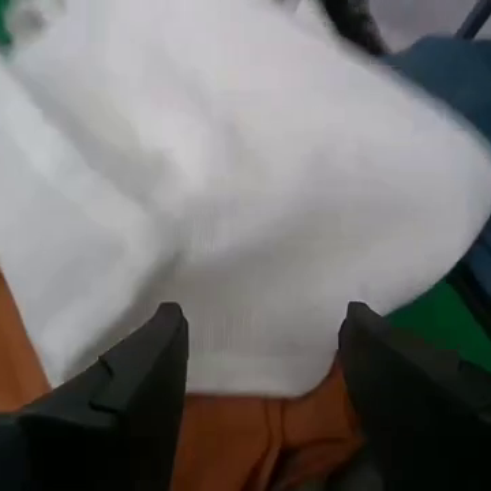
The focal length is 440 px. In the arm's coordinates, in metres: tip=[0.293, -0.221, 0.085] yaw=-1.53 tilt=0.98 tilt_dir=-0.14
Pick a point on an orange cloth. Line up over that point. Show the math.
Orange cloth: pixel (258, 443)
Spot straight below the gripper: (214, 387)
Offset right in the picture ~ 0.018 m
Offset up in the picture ~ -0.015 m
Picture right, in the arm's axes = (cos(yaw), sin(yaw)) = (cos(-1.53), sin(-1.53)) = (0.041, -0.999)
Picture up, in the arm's axes = (-sin(yaw), cos(yaw)) = (0.999, 0.041)
Move = offset right * picture right + offset up * picture up = 0.018 * (0.041, -0.999) + (-0.015) * (0.999, 0.041) = (-0.014, -0.019) m
New position = tip + move = (0.293, -0.221) + (-0.014, -0.019) = (0.279, -0.240) m
Distance to move = sqrt((-0.014)**2 + (-0.019)**2) = 0.024 m
Lined up already (within 0.02 m)? 0.024 >= 0.02, so no
